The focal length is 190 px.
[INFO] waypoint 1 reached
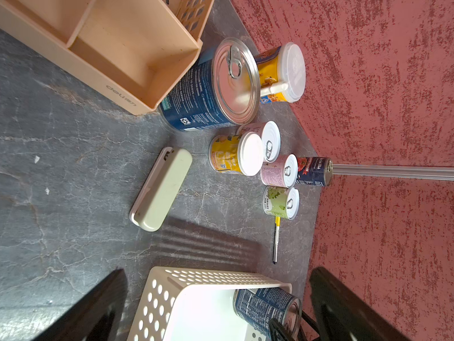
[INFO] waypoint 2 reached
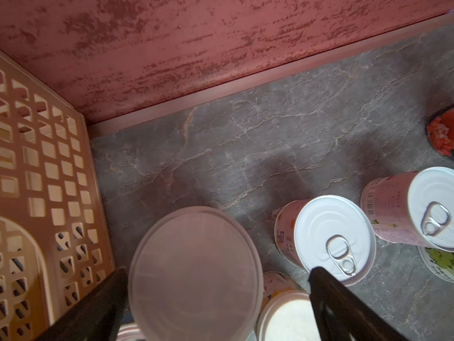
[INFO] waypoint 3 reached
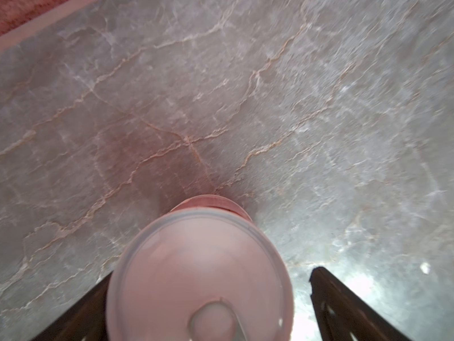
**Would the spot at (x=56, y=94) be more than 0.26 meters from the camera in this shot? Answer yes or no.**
no

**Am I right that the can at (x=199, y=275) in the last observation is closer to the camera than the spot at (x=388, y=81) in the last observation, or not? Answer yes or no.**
yes

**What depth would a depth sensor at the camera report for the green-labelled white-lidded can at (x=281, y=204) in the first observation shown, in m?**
roughly 0.456 meters

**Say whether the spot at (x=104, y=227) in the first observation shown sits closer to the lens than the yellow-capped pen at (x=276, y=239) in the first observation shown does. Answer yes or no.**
yes

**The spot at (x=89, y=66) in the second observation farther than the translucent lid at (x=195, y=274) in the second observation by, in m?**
roughly 0.103 meters

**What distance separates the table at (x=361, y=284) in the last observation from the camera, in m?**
roughly 0.142 meters

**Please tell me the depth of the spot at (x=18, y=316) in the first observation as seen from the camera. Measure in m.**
roughly 0.165 meters

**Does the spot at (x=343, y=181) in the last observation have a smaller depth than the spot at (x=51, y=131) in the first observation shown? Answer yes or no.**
yes

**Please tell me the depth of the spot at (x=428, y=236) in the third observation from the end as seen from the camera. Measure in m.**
roughly 0.676 meters

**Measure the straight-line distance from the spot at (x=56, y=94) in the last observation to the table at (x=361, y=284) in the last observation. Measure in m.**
roughly 0.258 meters

